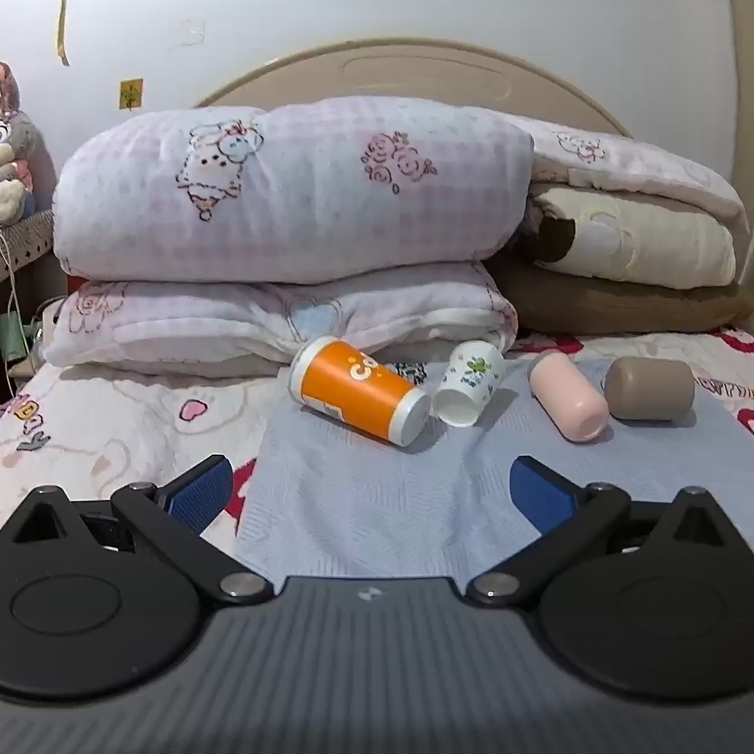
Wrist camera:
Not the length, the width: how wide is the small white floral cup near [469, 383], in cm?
5.6 cm
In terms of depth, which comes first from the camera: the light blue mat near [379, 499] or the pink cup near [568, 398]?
The light blue mat
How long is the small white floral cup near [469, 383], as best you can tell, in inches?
4.0 in
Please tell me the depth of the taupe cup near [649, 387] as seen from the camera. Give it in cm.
41.7 cm
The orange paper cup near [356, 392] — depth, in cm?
42.0 cm
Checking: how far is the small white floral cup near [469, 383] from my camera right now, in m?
0.432 m
